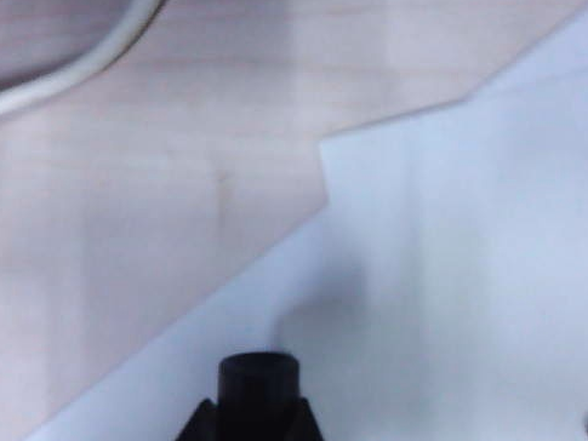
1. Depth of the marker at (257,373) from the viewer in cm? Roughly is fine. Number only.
9
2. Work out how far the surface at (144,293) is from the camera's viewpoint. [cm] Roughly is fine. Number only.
13
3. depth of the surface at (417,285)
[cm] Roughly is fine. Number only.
10
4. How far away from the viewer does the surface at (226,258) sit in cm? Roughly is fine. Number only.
12
